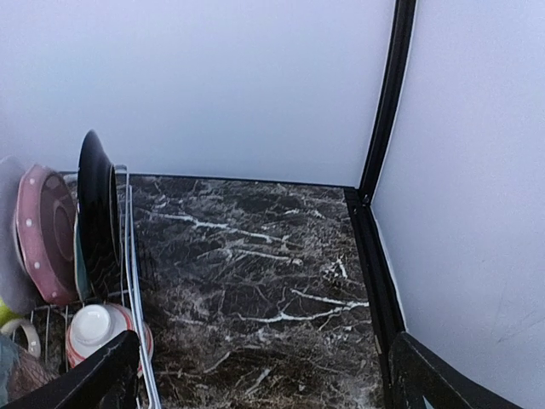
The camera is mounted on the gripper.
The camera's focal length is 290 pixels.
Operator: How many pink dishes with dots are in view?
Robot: Just one
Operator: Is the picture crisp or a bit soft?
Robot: A bit soft
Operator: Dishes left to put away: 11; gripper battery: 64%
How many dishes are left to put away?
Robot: 11 dishes
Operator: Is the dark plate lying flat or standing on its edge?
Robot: The dark plate is standing on its edge.
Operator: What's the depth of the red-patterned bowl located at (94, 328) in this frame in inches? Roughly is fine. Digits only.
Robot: 10
